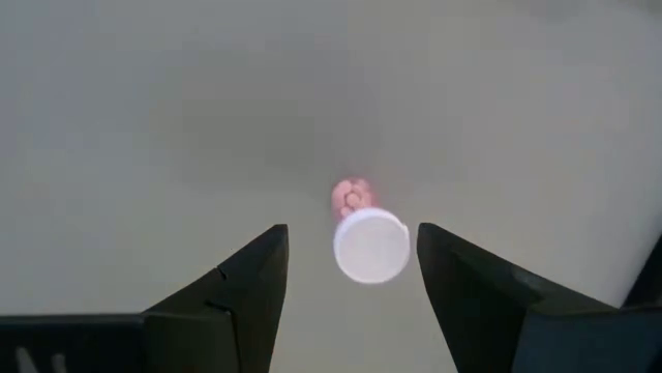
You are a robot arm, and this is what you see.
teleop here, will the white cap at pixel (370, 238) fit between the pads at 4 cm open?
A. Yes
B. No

A

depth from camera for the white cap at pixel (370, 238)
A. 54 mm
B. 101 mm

B

